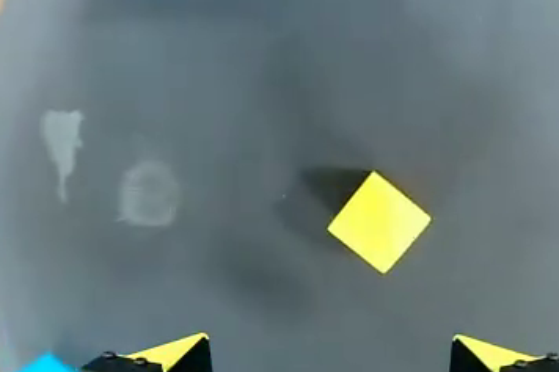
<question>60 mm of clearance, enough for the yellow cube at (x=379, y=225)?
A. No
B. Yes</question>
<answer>B.</answer>
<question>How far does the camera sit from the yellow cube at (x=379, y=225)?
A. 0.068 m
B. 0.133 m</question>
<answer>B.</answer>
